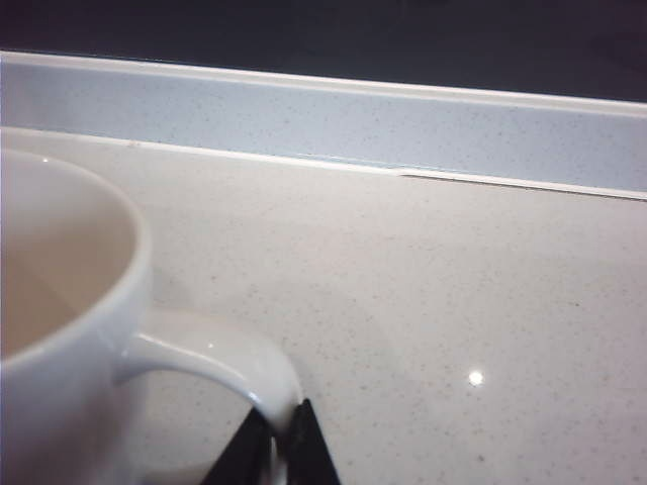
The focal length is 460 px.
I'd like the distance from the camera to the counter @ x=425, y=303. [inches]
8.2 inches.
Report the depth value at the surface at x=552, y=345. [inches]
7.5 inches.
How far is the surface at x=505, y=219 from me, looking through this camera in inches?
10.5 inches.
